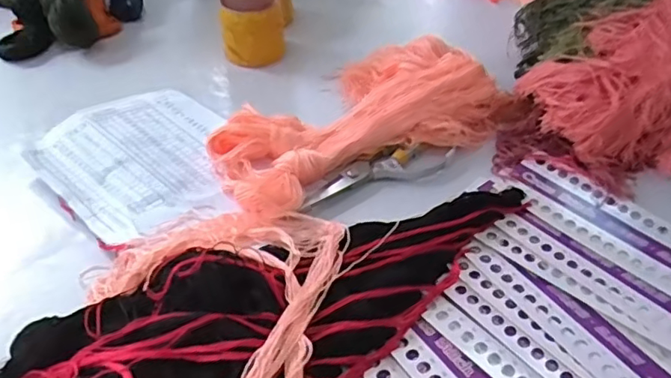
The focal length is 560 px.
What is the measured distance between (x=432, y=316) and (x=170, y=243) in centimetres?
23.6

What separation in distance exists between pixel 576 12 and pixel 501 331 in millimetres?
397

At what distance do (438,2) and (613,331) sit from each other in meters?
0.632

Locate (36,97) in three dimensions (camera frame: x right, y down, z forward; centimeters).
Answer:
(-38.8, -11.9, 72.7)

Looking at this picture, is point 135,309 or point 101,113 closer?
point 135,309

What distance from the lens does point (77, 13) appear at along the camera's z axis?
2.532 feet

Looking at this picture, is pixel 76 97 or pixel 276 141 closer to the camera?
pixel 276 141

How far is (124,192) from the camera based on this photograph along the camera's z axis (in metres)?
0.563

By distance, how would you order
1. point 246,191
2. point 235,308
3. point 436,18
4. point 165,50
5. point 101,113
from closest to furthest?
point 235,308 < point 246,191 < point 101,113 < point 165,50 < point 436,18

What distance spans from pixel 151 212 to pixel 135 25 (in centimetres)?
42.3

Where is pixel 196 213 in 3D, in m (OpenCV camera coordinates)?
(-0.135, 0.024, 0.545)

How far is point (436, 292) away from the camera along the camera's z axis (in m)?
0.488

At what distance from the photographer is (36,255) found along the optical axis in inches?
21.23

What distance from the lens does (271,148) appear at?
0.606 metres

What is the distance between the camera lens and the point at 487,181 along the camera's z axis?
60.2 cm

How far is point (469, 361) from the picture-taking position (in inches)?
17.63

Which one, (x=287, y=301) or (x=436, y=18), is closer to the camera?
(x=287, y=301)

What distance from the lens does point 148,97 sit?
707 millimetres

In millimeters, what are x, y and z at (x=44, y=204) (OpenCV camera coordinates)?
(-304, 16, 586)

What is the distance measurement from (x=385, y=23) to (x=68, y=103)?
488mm

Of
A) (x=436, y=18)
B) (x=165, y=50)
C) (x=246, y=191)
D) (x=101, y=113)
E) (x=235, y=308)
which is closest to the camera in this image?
(x=235, y=308)

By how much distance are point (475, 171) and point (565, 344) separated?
0.220m

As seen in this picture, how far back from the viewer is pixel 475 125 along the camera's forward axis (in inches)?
26.60
